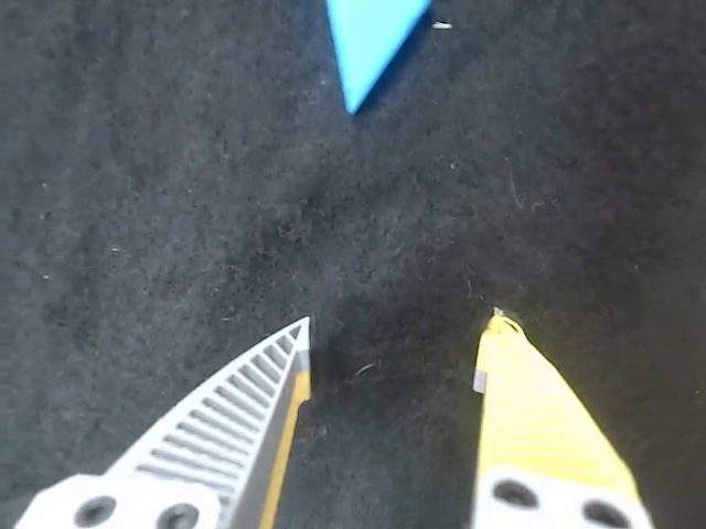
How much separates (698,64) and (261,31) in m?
0.113

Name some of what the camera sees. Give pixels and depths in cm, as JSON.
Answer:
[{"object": "loose blue triangle", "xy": [371, 39], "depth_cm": 12.5}]

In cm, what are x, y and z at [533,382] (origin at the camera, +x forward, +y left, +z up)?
(10.1, -3.9, -2.5)

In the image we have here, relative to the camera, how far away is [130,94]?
13.0 centimetres

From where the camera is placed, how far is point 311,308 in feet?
0.436

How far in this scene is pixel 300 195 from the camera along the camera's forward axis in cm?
13.1

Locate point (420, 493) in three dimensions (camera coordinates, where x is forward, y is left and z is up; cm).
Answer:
(14.1, -2.2, -6.6)

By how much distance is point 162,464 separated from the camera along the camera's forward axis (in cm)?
8.1

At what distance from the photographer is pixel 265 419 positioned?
9.2 centimetres

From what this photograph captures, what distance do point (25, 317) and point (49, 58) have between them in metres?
0.067

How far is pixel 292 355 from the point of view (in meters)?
0.110

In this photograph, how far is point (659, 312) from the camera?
136 millimetres

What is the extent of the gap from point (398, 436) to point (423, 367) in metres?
0.021

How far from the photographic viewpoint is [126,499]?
70 mm
